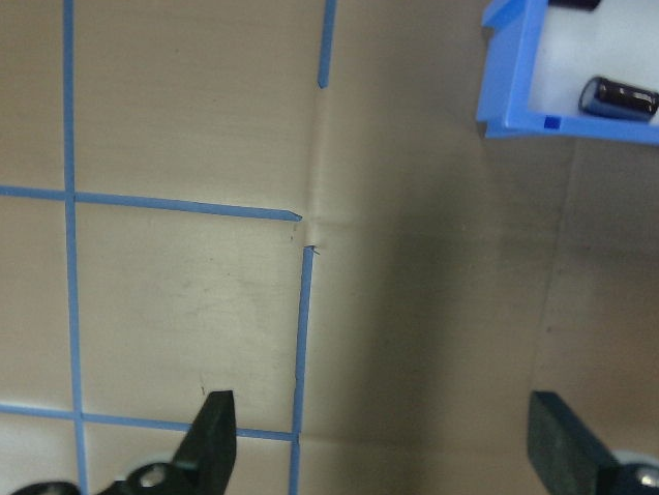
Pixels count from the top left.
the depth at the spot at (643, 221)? 44.3 centimeters
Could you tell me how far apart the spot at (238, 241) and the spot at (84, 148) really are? 17.3 centimeters
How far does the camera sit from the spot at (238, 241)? 47.2 centimeters
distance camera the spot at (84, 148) 46.4 centimeters
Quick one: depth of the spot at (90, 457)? 53.3 centimeters
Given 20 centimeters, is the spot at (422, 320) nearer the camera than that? no
